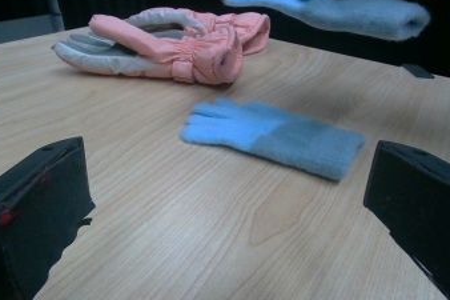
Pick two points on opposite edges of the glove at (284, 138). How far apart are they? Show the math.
Physical span ≈ 13.1 cm
Opposite edges: (191, 114), (354, 156)
Span in pixels = √((354 − 191)² + (156 − 114)²) = 168 px
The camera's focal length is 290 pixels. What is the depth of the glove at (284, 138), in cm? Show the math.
Depth = focal length × physical span / span in pixels = 290 × 13.1 / 168 = 22.6 cm
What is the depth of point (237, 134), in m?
0.23
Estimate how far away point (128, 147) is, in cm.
22.2
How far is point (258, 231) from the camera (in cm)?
16.0
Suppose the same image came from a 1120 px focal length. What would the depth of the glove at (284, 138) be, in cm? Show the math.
Depth = focal length × physical span / span in pixels = 1120 × 13.1 / 168 = 87.3 cm
